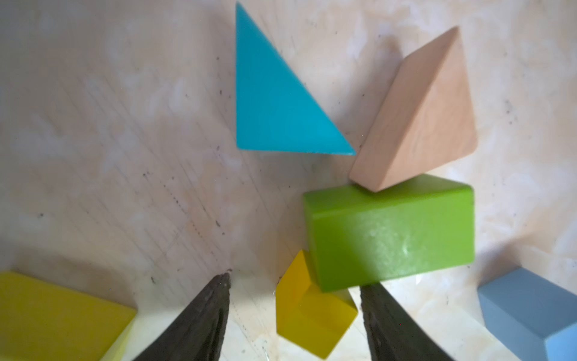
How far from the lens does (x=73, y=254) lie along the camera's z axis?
91 mm

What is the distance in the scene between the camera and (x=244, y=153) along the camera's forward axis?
91mm

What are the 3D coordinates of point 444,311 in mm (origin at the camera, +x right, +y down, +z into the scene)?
(88, 74, 115)

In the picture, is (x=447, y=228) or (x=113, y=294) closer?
(x=447, y=228)

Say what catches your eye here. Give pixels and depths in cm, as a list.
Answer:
- larger yellow block (53, 312): 8.3 cm
- small yellow cube (312, 312): 7.8 cm
- tan wedge (418, 118): 6.7 cm
- green bar (390, 230): 7.1 cm
- teal wedge (275, 103): 6.1 cm

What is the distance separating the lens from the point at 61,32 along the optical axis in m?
0.078

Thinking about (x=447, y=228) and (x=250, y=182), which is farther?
(x=250, y=182)

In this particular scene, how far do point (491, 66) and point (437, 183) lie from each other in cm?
6.8

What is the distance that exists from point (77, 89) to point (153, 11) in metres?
0.043

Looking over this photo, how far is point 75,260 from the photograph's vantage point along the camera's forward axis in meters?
0.091

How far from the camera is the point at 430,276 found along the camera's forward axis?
0.111 meters

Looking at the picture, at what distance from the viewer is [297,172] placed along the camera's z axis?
9.5 cm

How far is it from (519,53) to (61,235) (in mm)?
227

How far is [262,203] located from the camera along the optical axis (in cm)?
9.5

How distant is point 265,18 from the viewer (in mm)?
84

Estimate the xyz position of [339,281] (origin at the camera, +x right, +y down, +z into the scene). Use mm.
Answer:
(18, 37, 72)

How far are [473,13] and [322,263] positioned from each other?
0.124 m

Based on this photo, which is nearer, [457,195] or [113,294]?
[457,195]
